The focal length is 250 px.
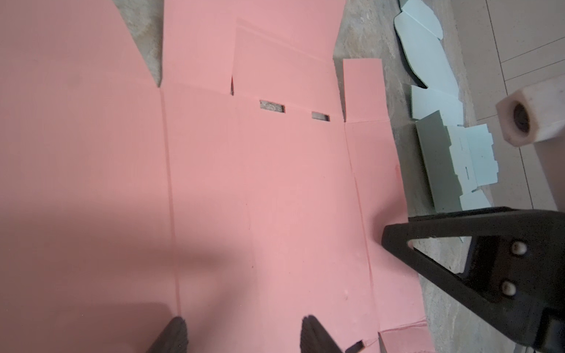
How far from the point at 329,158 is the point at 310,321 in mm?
112

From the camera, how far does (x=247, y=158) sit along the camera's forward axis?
0.425ft

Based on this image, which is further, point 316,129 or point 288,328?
point 316,129

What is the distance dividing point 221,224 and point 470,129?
51.8cm

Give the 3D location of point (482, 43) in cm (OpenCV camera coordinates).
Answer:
(42.7, -27.0, 63.3)

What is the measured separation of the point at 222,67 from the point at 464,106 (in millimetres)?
543

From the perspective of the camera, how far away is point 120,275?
0.260 feet

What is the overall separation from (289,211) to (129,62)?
10.4 centimetres

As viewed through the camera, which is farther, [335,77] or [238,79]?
[335,77]

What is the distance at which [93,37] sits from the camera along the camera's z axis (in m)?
0.088

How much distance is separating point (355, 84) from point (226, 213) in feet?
0.497

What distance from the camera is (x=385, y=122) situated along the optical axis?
224mm

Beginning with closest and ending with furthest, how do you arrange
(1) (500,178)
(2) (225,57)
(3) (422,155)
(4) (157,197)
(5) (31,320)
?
(5) (31,320)
(4) (157,197)
(2) (225,57)
(3) (422,155)
(1) (500,178)

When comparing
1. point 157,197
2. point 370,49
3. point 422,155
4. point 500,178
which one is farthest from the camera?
point 500,178

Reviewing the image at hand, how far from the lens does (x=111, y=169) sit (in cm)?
8.3

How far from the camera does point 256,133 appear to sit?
0.448ft

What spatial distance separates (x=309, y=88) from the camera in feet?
0.585

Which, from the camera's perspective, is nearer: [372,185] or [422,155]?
[372,185]

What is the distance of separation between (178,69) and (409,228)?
0.170 m

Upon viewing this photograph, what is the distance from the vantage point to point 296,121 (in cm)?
16.3

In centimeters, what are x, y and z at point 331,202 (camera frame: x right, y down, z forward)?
(3.0, 1.7, 17.1)

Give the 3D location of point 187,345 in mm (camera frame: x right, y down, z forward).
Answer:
(-38, 64, 91)

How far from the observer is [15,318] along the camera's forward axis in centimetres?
5.9
